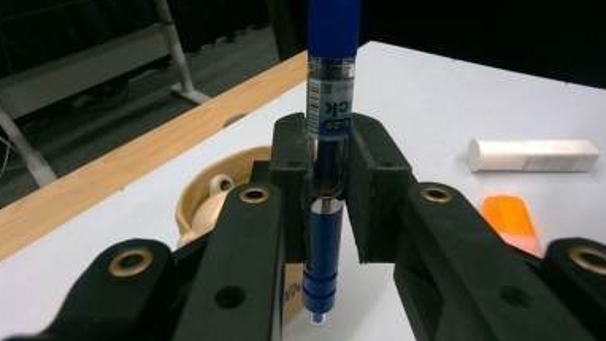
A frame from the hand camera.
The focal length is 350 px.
How wide does the white cylinder measure (inches)? Round it. Answer: 1
Which sits closer to the camera, the white cylinder or the blue pen, in this frame? Answer: blue pen
